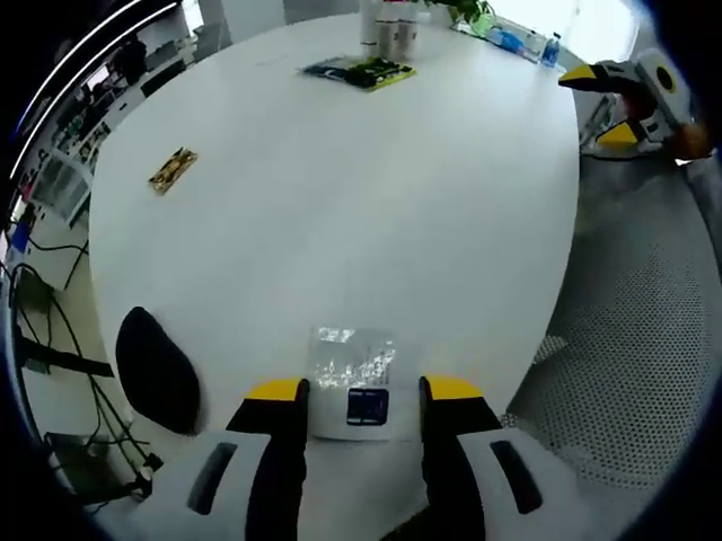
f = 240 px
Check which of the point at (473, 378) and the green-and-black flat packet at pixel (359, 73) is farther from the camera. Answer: green-and-black flat packet at pixel (359, 73)
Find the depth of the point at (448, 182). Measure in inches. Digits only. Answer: 6.8
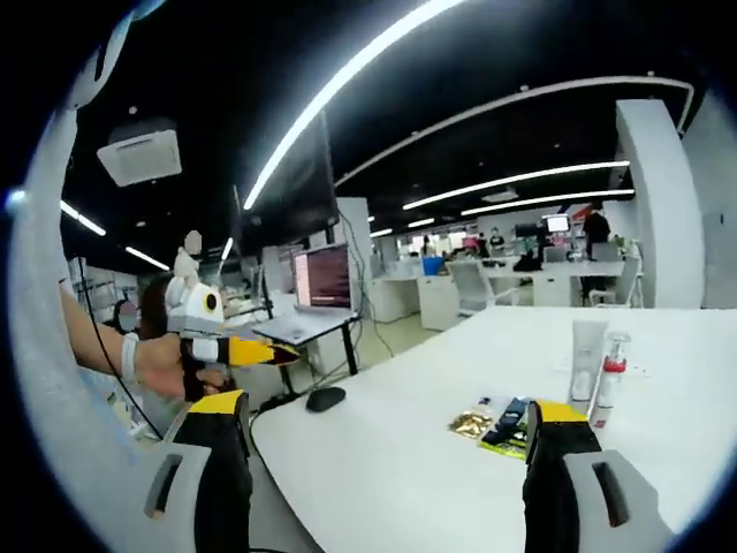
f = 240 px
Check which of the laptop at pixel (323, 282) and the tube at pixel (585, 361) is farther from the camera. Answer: laptop
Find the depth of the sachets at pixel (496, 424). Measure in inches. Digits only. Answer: 13.3
